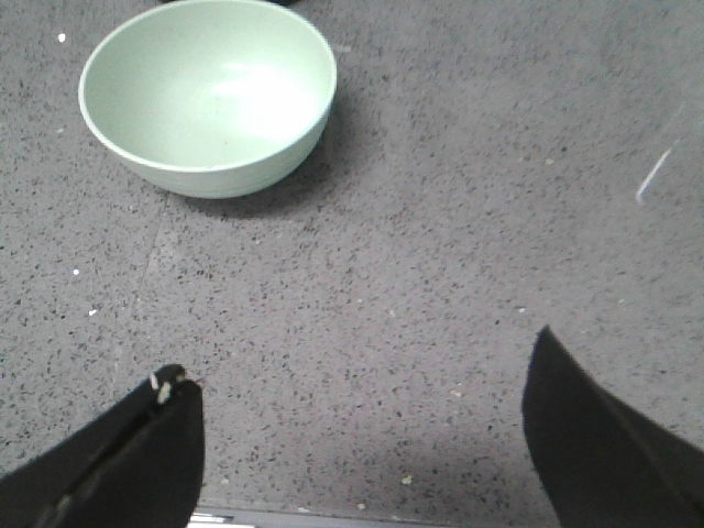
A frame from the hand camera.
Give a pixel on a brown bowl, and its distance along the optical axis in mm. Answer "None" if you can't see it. None
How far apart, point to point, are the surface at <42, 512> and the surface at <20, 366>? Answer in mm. 225 mm.
